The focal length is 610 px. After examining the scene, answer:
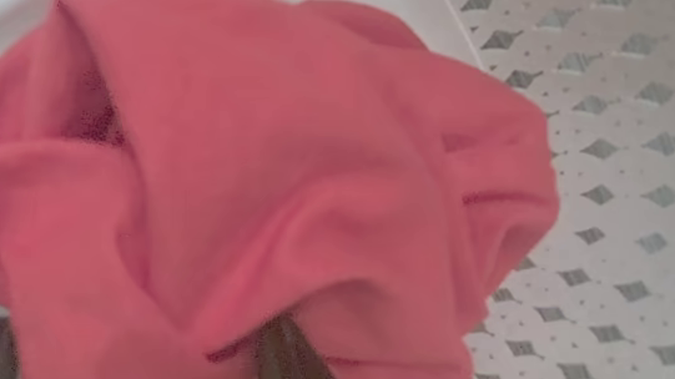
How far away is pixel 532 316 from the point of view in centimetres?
18.0

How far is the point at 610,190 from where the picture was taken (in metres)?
0.163

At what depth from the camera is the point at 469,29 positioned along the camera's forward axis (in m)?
0.165

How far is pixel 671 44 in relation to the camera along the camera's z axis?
5.37 inches

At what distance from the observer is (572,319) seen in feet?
0.566

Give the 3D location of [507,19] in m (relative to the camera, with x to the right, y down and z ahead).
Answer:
(0.036, -0.038, 0.157)

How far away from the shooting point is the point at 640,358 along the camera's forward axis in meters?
0.158

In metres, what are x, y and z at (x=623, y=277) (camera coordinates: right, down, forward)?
(0.066, 0.022, 0.166)

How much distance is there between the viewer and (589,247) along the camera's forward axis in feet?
0.571

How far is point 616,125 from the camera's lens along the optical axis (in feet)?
0.504

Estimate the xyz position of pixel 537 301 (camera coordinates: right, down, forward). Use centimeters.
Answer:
(5.1, 3.0, 18.1)

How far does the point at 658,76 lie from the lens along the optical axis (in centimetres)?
14.2
